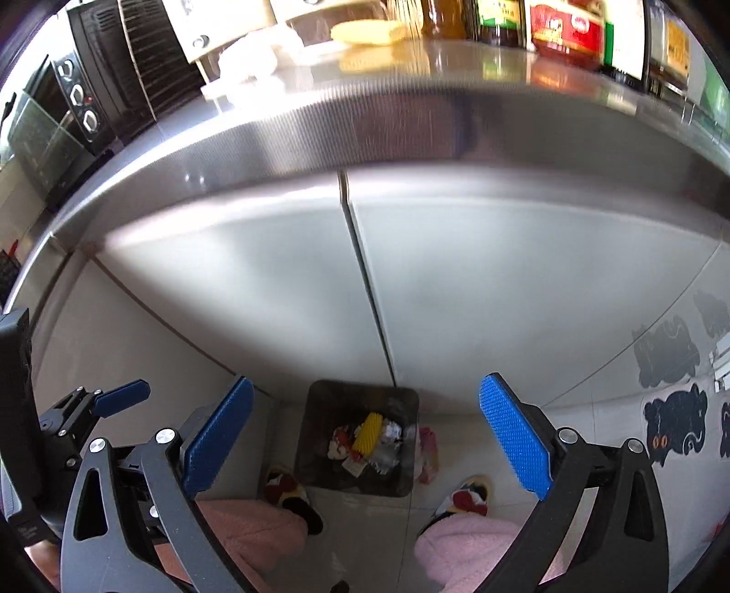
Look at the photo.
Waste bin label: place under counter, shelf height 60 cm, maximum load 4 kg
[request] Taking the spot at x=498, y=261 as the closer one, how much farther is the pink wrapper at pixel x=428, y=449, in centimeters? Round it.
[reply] 48
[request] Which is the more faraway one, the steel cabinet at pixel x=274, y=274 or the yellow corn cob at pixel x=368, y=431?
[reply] yellow corn cob
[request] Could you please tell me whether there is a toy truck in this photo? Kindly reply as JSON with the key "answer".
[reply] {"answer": "no"}
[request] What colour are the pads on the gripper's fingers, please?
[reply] Bright blue
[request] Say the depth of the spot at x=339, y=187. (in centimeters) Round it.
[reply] 16
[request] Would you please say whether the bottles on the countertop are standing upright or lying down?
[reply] The bottles are standing upright.
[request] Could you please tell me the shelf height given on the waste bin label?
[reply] The shelf height given on the label is 60 cm.
